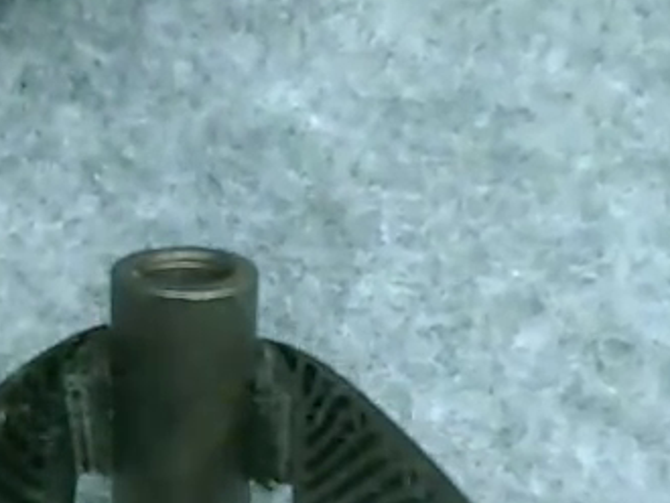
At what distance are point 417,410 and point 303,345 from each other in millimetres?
19

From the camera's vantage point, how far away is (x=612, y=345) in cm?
13.9

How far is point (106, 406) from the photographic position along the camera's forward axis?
112 millimetres

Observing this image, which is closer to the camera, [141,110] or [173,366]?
[173,366]

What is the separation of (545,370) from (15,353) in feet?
0.258

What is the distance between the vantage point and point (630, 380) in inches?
5.53

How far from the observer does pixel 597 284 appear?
0.137m

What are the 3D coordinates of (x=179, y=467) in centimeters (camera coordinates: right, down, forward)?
(-1.9, 2.6, 11.1)

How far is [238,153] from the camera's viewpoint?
0.133 m

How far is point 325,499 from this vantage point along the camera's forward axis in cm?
9.8

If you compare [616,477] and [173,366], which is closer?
[173,366]

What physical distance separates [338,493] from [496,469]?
50mm

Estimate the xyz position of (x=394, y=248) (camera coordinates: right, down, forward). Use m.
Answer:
(0.009, 0.000, 0.136)

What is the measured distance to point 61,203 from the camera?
13.3 cm

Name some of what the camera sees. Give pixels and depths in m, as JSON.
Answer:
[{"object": "black sleeve", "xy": [181, 398], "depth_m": 0.108}]

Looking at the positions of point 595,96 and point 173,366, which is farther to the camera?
point 595,96

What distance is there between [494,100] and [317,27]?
0.027 m

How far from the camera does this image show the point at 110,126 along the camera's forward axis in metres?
0.132
